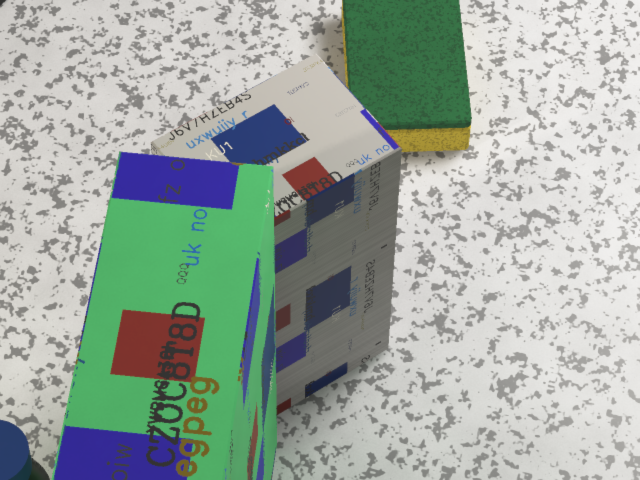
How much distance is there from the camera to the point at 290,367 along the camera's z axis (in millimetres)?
1006

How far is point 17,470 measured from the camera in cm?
87.6

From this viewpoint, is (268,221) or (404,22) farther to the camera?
(404,22)

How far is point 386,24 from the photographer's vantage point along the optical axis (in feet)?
3.737

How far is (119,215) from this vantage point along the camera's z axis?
0.829 metres

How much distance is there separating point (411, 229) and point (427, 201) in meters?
0.019

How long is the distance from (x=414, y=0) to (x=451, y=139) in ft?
0.276

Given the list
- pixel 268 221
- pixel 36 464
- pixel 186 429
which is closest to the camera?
pixel 186 429

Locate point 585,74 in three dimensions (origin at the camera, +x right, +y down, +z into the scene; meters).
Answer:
(0.141, -0.088, 1.155)

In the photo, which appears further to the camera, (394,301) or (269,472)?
(394,301)

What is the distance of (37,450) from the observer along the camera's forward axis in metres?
1.023

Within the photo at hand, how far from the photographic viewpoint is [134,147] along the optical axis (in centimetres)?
112.4

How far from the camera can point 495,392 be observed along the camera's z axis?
104.3cm

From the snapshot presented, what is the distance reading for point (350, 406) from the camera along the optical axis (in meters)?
1.038

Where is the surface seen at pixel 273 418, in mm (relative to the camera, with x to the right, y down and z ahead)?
(-21, 81, 984)

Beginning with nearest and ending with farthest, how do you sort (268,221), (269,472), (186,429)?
(186,429) → (268,221) → (269,472)

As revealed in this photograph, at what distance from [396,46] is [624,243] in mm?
157

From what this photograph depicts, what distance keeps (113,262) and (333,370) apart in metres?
0.241

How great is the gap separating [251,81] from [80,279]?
0.151m

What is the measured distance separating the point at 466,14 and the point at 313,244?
28.4cm

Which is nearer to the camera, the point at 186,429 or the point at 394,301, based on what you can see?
the point at 186,429

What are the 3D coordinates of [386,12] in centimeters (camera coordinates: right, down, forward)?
(3.5, -12.0, 114.4)

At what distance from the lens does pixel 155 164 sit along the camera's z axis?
84.3cm
